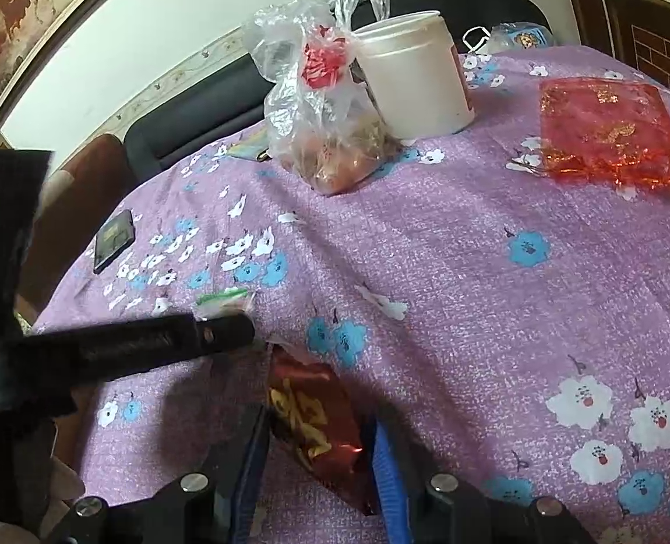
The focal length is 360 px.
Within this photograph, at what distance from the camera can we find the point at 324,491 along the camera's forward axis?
0.12m

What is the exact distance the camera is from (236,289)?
23.8 cm

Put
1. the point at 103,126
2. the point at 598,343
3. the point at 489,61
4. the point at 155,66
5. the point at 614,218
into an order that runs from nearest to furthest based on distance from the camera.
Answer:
the point at 598,343, the point at 614,218, the point at 489,61, the point at 155,66, the point at 103,126

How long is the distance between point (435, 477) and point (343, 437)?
3.1cm

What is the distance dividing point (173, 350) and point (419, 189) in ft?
0.62

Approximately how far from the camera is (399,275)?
19.1cm

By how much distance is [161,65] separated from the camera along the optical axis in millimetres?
1353

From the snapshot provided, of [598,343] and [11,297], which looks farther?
[598,343]

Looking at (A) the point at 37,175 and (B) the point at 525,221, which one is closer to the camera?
(A) the point at 37,175

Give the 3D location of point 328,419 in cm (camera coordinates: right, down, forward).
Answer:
(-0.2, 4.4, 10.0)

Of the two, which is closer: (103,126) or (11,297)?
(11,297)

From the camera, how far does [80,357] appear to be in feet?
0.27

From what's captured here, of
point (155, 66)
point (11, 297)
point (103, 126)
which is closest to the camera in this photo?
point (11, 297)

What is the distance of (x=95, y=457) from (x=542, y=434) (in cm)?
26.6

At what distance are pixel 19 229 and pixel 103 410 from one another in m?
0.19

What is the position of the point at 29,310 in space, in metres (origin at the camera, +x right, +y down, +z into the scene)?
(-1.182, 0.101, 1.013)

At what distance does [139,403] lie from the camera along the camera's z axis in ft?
0.67

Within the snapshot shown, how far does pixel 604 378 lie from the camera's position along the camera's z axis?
0.358 ft

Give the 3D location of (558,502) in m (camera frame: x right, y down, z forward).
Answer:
(0.056, 0.053, 0.061)

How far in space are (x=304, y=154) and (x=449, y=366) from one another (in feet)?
0.65

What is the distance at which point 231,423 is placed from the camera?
6.53 inches

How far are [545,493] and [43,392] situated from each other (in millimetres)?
166

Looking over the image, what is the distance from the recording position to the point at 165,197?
49.7 cm
